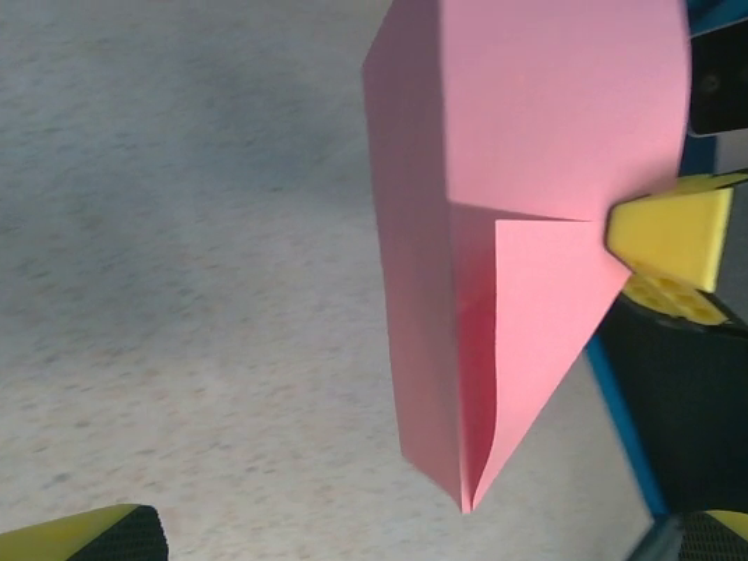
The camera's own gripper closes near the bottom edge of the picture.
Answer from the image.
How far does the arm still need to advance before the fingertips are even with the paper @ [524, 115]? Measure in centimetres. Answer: Roughly 12.0 centimetres ahead of the tips.
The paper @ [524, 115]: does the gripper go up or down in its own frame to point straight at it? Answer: The gripper should go up.
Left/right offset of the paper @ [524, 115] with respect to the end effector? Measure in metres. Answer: Best guess: 0.032 metres to the right.
